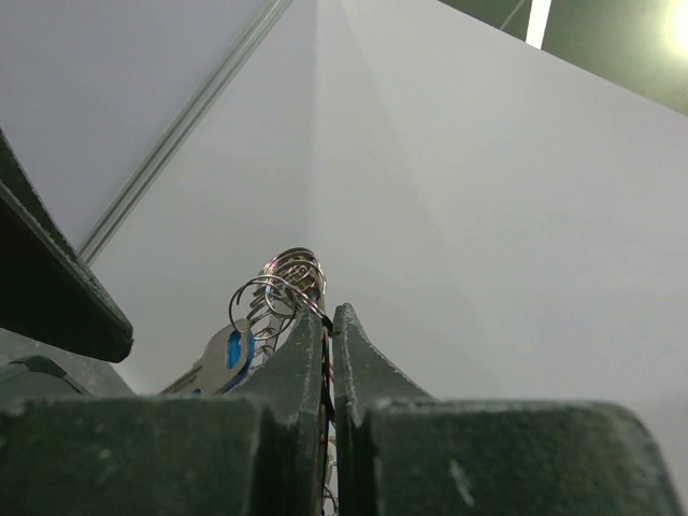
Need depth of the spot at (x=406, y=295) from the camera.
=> 78.0 centimetres
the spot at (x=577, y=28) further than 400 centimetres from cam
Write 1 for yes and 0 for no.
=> 0
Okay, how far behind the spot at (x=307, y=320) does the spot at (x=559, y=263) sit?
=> 60.5 centimetres
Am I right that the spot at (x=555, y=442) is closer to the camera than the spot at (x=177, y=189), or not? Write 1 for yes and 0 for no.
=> 1
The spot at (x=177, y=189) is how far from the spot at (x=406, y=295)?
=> 51.6 centimetres
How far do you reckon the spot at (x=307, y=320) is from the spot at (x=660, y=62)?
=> 246.3 centimetres
